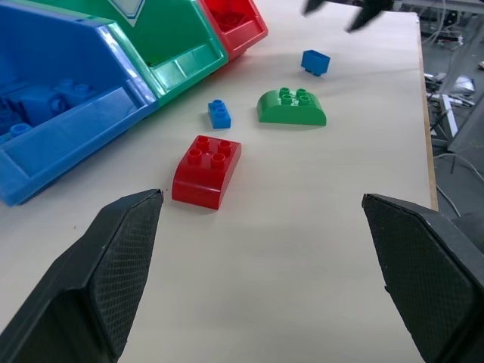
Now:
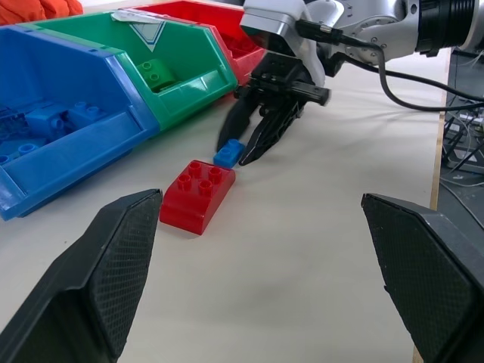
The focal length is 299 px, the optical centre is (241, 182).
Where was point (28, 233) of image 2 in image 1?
[30, 220]
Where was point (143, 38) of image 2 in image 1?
[122, 12]
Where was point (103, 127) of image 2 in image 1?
[101, 103]
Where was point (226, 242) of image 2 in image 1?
[244, 214]
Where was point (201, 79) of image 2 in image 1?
[192, 53]
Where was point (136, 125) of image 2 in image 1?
[134, 100]
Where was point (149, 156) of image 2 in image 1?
[146, 134]
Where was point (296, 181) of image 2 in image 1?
[301, 152]
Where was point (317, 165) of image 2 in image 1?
[317, 136]
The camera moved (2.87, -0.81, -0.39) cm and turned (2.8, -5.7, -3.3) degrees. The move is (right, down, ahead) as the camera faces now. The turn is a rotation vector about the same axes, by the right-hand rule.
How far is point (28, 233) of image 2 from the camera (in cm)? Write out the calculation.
Match in image 1: (30, 220)
Lens distortion: small
Without the rotation = (30, 220) rotated by (-2.8, 5.7, 3.3) degrees = (69, 221)
Shift in x = 69 - 28 = 41 px
Pixels from centre = 69 - 241 = -172 px
Depth = (focal length × move right - pixels from centre × move ahead) / shift = (299 × 2.87 - (-172) × (-0.39)) / 41 = (858.13 - 67.08) / 41 = 791.05 / 41 = 19.3 cm
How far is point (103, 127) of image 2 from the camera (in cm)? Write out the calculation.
Match in image 1: (101, 103)
Lens distortion: small
Without the rotation = (101, 103) rotated by (-2.8, 5.7, 3.3) degrees = (141, 115)
Shift in x = 141 - 103 = 38 px
Pixels from centre = 141 - 241 = -100 px
Depth = (focal length × move right - pixels from centre × move ahead) / shift = (299 × 2.87 - (-100) × (-0.39)) / 38 = (858.13 - 39) / 38 = 819.13 / 38 = 21.6 cm
